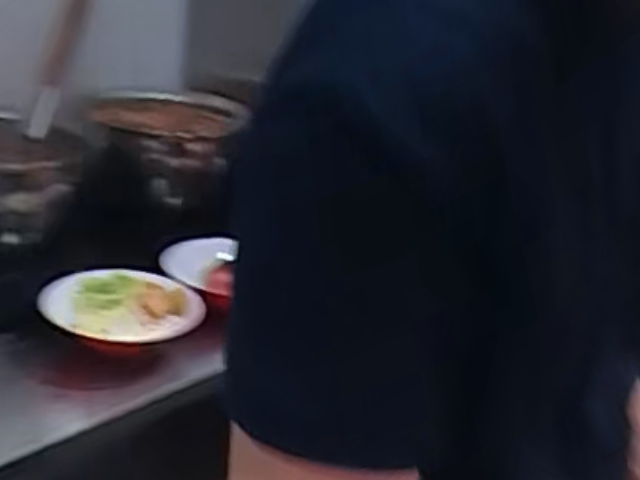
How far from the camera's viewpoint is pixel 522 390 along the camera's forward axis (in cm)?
61.3

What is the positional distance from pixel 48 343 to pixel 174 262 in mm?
332

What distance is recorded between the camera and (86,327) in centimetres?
118.4

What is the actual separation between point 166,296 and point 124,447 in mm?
209

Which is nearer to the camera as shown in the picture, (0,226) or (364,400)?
(364,400)

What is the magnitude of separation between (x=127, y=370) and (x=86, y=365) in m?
0.049

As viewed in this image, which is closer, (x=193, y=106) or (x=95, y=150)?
(x=95, y=150)

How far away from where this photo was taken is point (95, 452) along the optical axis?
1.093m

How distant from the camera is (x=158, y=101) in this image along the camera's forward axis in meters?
1.763

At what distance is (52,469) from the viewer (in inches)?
43.31

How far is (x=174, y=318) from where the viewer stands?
1195 mm

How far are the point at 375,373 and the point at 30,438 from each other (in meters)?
0.664

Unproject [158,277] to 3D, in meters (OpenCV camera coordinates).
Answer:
(-0.221, 0.051, 1.229)

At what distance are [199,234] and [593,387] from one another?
0.841 metres

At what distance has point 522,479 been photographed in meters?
0.657

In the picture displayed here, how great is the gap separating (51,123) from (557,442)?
982 mm

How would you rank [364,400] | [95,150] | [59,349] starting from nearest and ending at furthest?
[364,400] → [59,349] → [95,150]

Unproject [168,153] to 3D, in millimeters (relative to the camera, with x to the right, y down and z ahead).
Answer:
(-249, -141, 1470)

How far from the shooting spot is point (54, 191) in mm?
1249

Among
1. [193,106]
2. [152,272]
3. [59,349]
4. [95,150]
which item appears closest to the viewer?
[59,349]

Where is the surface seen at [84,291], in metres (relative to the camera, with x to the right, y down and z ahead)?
(-0.314, 0.068, 1.194)

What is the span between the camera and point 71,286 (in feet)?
3.908

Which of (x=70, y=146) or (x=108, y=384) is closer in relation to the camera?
(x=108, y=384)
